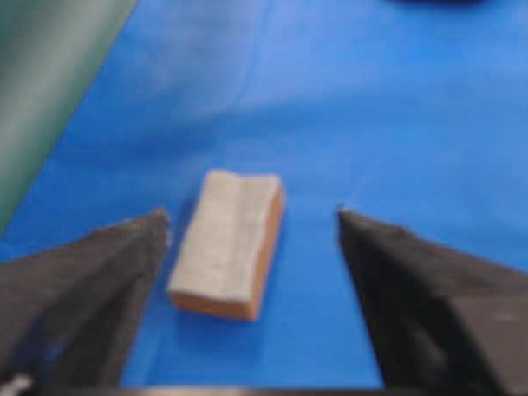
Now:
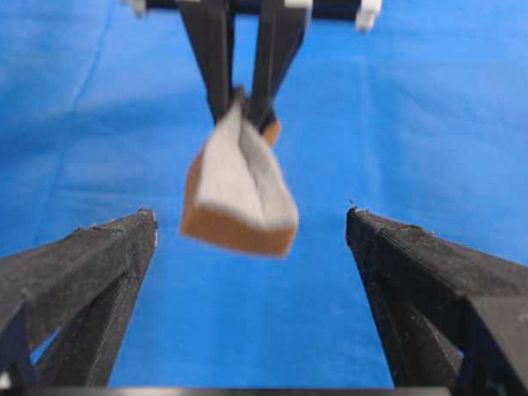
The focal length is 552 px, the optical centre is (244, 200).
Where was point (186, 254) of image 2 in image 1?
hidden
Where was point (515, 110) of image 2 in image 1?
out of view
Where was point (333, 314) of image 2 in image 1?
hidden
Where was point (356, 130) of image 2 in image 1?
out of view
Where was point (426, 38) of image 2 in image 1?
out of view
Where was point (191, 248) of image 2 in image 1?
hidden
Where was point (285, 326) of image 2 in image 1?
hidden
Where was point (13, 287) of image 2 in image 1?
on the gripper
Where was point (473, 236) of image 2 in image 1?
out of view
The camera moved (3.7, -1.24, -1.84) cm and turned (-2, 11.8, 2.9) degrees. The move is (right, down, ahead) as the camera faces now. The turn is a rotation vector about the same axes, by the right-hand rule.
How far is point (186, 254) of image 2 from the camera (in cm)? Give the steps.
Match in image 1: hidden, so can't triangulate
Depth: about 40.0 cm
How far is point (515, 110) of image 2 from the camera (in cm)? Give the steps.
Match in image 1: out of view, so can't triangulate
Depth: about 47.9 cm
